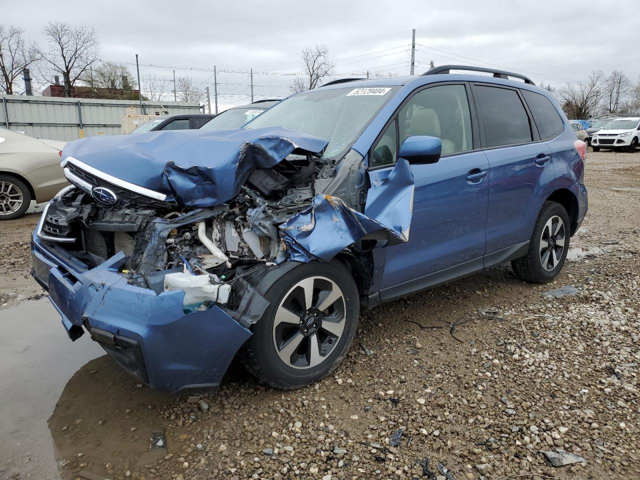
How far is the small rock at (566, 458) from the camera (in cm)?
223.8
